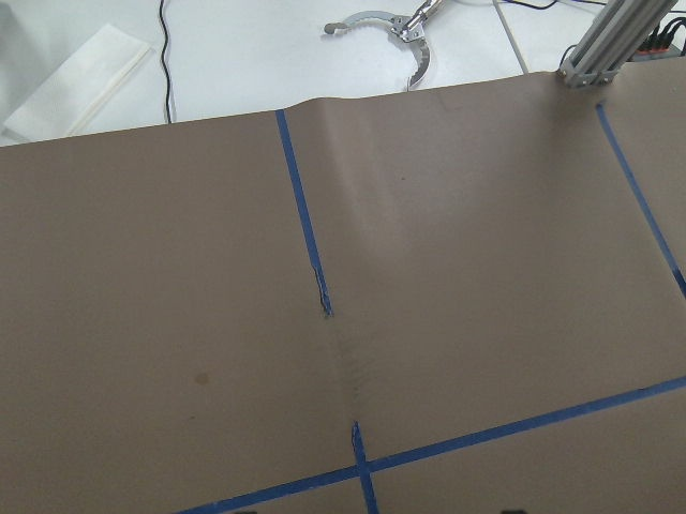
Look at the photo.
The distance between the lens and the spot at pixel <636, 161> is 61.0 cm.
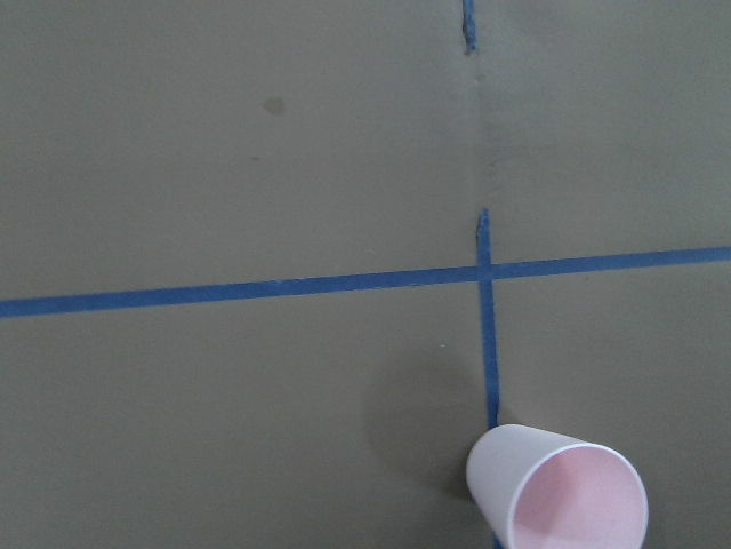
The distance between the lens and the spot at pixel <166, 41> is 31.8 cm.
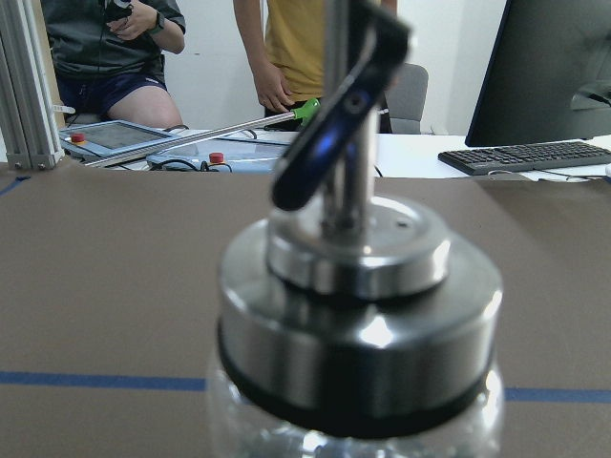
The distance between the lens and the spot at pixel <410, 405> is 13.8 cm.
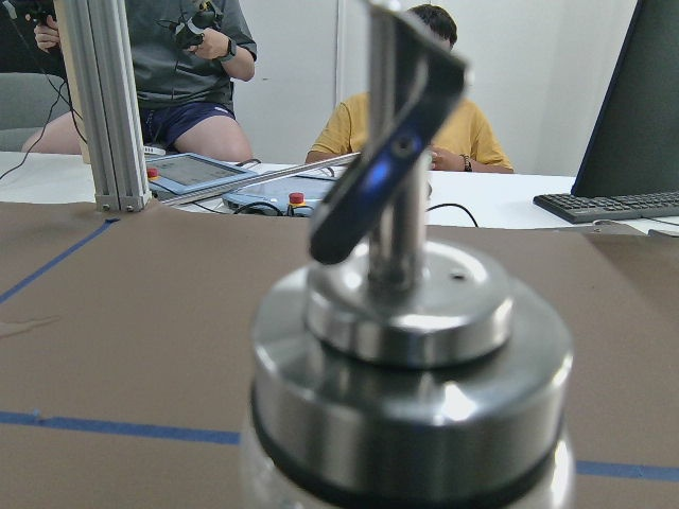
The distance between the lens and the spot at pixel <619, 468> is 29.6 cm.
